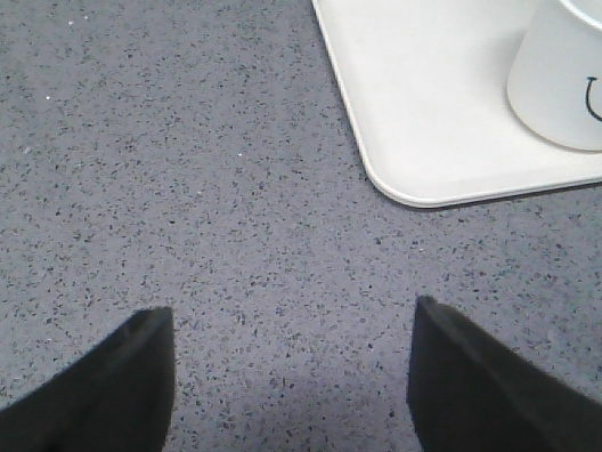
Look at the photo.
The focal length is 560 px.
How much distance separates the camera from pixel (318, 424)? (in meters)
0.259 meters
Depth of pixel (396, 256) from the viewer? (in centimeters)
30.5 centimeters
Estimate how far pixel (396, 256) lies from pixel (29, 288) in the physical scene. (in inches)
7.6 inches
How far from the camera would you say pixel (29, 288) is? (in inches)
11.4 inches
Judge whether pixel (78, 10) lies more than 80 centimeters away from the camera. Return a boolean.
false
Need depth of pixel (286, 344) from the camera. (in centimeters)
27.8 centimeters
